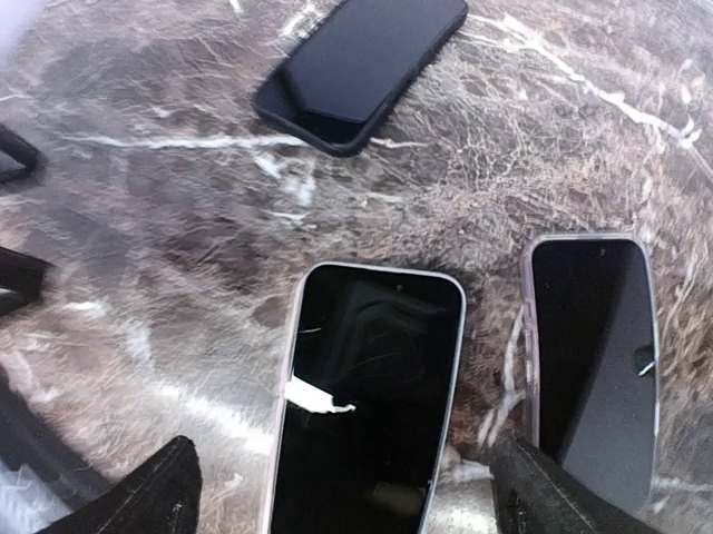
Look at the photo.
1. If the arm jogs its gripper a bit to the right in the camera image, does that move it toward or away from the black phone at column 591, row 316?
toward
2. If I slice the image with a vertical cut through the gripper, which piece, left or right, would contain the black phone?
right
